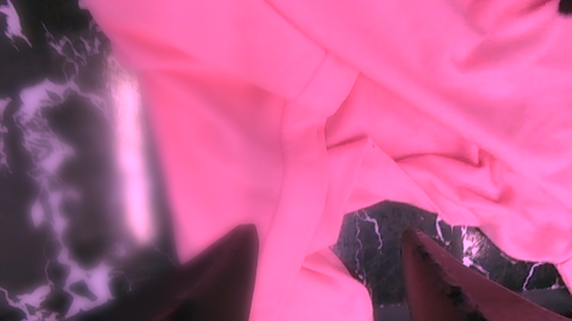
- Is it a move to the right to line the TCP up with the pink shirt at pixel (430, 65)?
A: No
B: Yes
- B
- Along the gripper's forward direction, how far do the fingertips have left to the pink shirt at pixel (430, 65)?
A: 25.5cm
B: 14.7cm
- B
